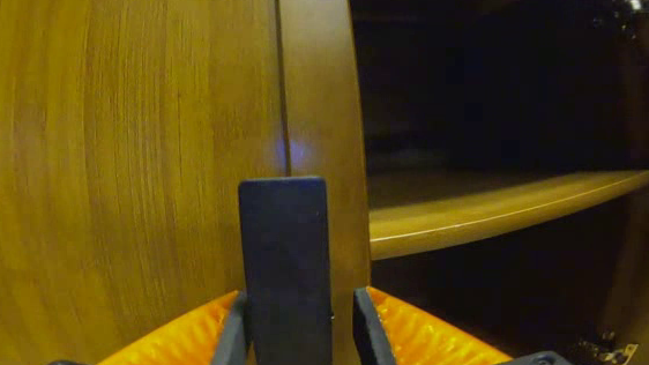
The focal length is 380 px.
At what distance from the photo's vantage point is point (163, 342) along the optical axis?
0.327 feet

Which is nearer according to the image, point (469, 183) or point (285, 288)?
point (285, 288)

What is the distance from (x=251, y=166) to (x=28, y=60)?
0.124 meters

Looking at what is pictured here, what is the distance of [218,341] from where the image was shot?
0.104m

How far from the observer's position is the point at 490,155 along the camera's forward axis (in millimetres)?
484

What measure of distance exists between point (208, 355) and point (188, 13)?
15.1cm

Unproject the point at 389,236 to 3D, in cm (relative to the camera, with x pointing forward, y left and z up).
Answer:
(19.8, -3.5, -3.4)

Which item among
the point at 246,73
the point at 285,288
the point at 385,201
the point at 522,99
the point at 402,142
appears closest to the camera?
the point at 285,288

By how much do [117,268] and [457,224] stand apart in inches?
7.12

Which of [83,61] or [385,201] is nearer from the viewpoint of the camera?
[83,61]

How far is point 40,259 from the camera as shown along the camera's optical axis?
13.8 cm

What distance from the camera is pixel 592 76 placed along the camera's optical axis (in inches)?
10.95

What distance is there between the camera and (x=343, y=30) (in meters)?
0.151

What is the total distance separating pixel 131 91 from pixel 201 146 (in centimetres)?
4.2

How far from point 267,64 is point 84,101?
8.5 cm

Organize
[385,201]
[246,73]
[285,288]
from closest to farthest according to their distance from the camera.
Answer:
[285,288], [246,73], [385,201]

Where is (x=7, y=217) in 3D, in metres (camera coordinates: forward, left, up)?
(0.131, 0.151, -0.029)

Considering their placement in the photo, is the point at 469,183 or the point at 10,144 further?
the point at 469,183

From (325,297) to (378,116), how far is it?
1.467 feet

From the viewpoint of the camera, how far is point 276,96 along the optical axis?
5.92 inches

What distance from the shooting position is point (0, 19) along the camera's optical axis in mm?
115

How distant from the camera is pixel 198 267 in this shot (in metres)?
0.153

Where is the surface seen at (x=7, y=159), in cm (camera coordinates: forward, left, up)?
(12.8, 14.9, 0.3)
